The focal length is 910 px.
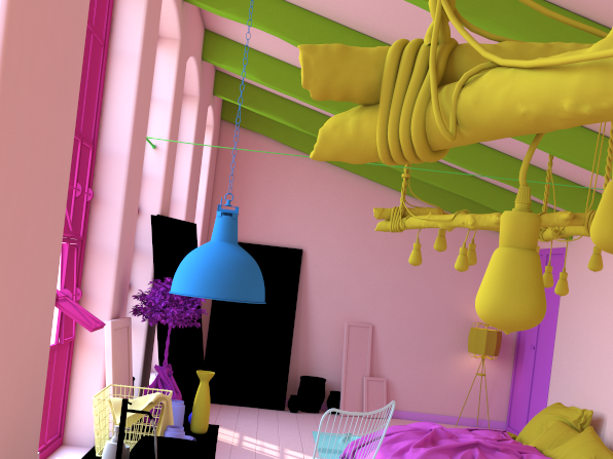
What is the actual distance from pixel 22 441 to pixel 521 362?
32.1 ft

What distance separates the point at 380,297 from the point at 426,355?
1055 mm

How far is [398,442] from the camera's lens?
29.1ft

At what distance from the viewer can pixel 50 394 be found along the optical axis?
5.00 metres

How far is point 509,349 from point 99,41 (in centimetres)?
891

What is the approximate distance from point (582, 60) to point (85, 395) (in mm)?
4735

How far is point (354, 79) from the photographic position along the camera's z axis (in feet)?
4.73

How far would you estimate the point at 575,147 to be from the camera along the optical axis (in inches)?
279

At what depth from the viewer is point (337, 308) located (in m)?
12.7

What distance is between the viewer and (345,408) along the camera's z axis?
12.3 m

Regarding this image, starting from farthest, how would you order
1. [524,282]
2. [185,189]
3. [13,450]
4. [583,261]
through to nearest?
[583,261] → [185,189] → [13,450] → [524,282]

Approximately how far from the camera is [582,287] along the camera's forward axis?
34.0ft

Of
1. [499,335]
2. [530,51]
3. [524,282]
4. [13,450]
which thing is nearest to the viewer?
[524,282]

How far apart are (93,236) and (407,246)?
778 cm

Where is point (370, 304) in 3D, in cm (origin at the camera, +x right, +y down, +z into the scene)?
(90, 105, 1268)

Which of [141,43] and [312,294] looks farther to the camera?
[312,294]

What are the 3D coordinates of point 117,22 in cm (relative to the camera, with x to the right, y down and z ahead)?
(-111, -122, 549)

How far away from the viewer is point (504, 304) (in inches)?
49.5

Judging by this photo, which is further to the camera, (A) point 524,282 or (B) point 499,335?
(B) point 499,335

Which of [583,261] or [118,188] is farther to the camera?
[583,261]

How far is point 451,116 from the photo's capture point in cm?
132

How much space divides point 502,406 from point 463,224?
23.0 feet

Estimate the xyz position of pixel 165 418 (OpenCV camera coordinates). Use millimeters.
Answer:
(-756, 1013, 4854)
